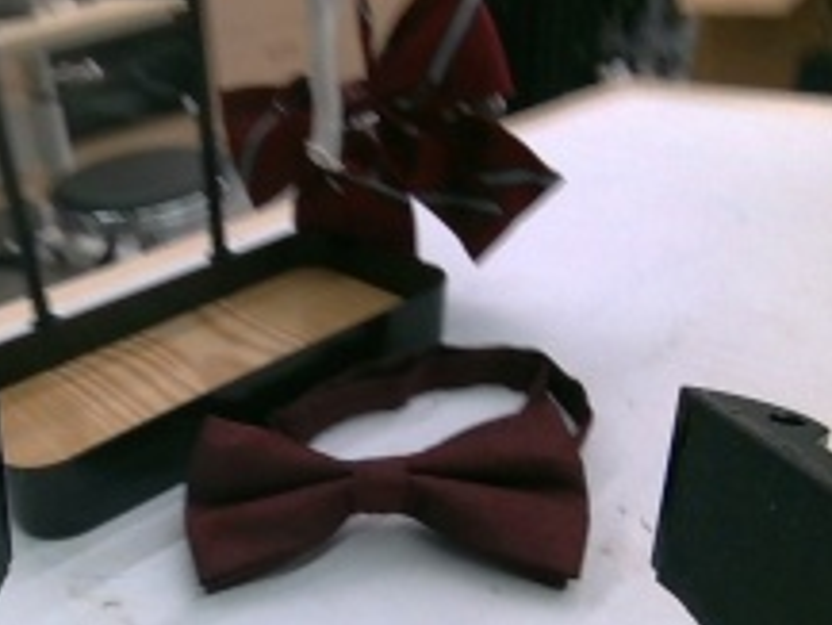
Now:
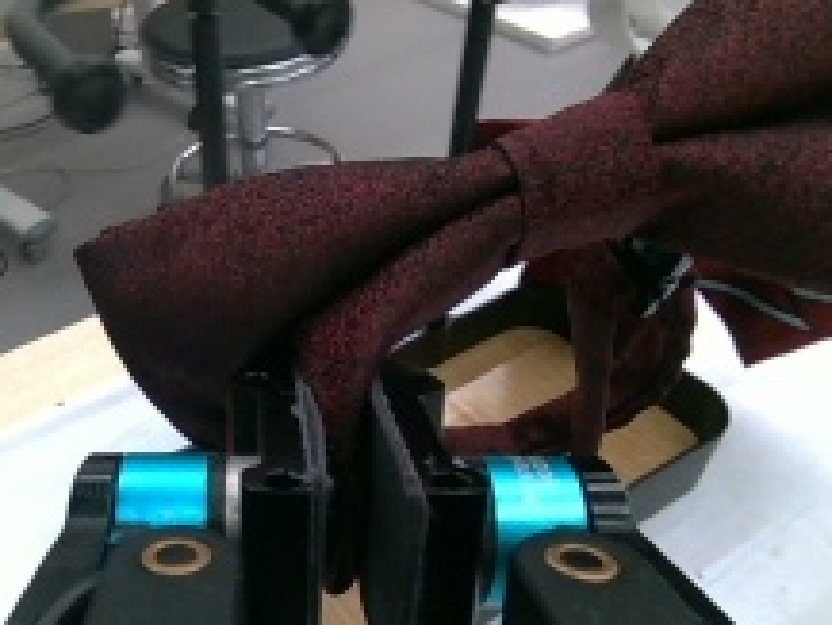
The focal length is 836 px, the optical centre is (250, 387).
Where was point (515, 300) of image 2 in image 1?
[293, 245]
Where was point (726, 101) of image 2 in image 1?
moved
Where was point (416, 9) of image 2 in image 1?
hidden
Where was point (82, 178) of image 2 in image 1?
hidden
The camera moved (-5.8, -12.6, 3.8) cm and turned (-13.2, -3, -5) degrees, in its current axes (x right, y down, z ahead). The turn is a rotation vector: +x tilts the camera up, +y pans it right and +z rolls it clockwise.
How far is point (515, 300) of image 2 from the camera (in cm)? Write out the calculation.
Same point in image 1: (293, 245)
Lens distortion: small
Without the rotation = (293, 245) rotated by (13.2, 3, 5) degrees = (364, 41)
Shift in y = 41 − 300 = -259 px
Pixels from centre = 41 − 387 = -346 px
Depth = (focal length × move down − pixels from centre × move ahead) ÷ shift = (836 × (-12.6) − (-346) × 3.8) ÷ (-259) = (-10533.6 − (-1314.8)) ÷ (-259) = -9218.8 ÷ (-259) = 35.6 cm
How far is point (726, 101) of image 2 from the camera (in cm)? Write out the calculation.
Same point in image 1: it moved, so can't triangulate
Estimated depth ≈ 8.0 cm
